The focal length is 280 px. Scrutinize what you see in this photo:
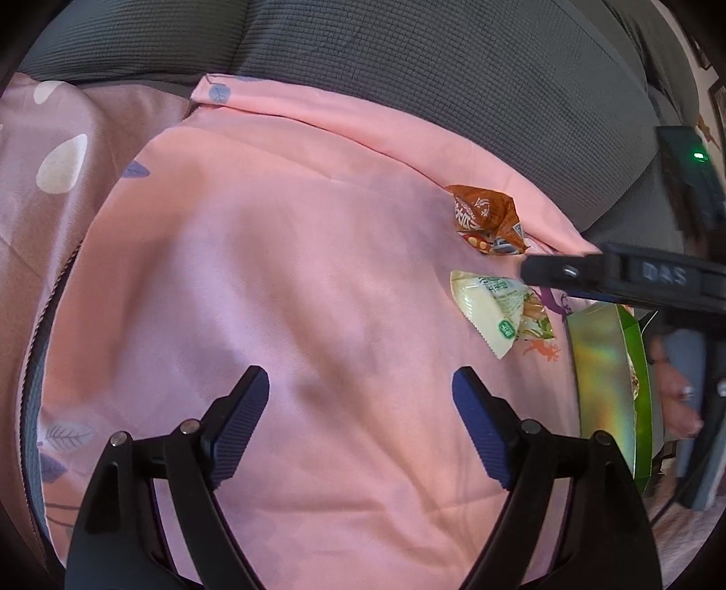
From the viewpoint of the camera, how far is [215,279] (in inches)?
5.69

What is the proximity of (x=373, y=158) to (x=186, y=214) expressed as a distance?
183mm

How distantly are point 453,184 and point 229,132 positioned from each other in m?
0.235

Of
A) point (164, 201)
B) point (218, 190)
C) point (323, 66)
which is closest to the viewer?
point (164, 201)

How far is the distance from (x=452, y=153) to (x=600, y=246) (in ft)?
1.469

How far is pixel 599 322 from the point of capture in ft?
0.758

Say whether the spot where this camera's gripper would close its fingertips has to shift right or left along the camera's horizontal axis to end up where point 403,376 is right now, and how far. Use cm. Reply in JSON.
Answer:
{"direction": "right", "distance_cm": 2.5}

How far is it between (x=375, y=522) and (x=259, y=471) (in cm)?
7.1

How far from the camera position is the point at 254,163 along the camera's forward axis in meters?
0.188

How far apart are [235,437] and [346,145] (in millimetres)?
258

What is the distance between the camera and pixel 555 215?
324 mm

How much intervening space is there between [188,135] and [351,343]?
7.86 inches

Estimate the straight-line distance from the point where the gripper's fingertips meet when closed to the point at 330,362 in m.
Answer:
0.030

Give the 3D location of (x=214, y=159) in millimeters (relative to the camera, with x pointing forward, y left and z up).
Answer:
(171, 114, 105)

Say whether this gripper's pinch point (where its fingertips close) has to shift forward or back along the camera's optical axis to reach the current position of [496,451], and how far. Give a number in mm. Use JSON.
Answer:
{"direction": "back", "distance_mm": 60}

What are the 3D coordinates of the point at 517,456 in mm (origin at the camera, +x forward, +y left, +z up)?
(64, -46, -47)

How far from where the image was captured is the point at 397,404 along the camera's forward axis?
0.159 metres

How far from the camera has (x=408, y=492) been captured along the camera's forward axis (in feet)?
0.438

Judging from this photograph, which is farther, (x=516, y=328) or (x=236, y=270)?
(x=516, y=328)

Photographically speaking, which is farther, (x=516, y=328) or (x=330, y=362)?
(x=516, y=328)

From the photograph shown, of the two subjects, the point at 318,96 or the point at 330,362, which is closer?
the point at 330,362

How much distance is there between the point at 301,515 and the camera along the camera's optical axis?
108 mm

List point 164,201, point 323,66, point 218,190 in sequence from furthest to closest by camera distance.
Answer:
1. point 323,66
2. point 218,190
3. point 164,201

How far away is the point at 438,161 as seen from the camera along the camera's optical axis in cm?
27.0

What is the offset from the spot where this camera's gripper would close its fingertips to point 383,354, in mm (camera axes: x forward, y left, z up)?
(40, -13, 0)

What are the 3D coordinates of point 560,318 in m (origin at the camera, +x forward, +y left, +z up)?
(0.278, -0.240, -0.026)

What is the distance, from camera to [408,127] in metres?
0.252
